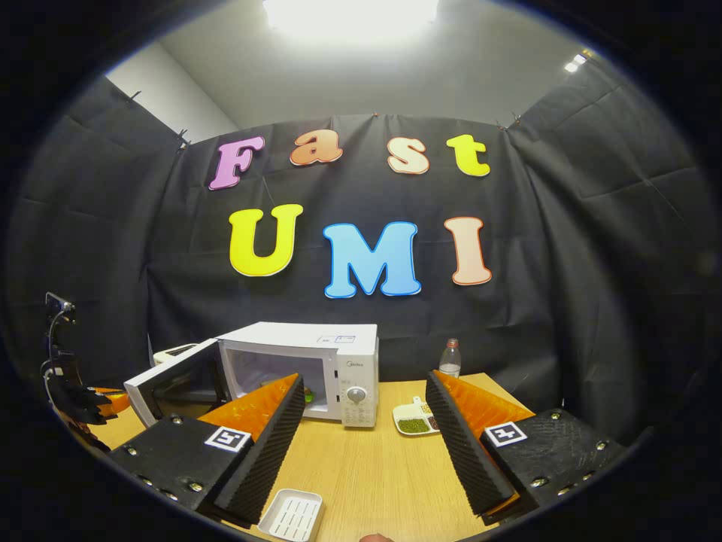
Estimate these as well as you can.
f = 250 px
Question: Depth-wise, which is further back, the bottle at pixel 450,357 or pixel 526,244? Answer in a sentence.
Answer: In this photo, of the bottle at pixel 450,357 and pixel 526,244, the more distant one is pixel 526,244.

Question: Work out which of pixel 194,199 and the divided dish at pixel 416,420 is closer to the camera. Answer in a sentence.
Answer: Depth-wise, of pixel 194,199 and the divided dish at pixel 416,420, the nearer is the divided dish at pixel 416,420.

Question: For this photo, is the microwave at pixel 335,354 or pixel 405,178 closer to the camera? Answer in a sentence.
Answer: Of the microwave at pixel 335,354 and pixel 405,178, the camera is closer to the microwave at pixel 335,354.

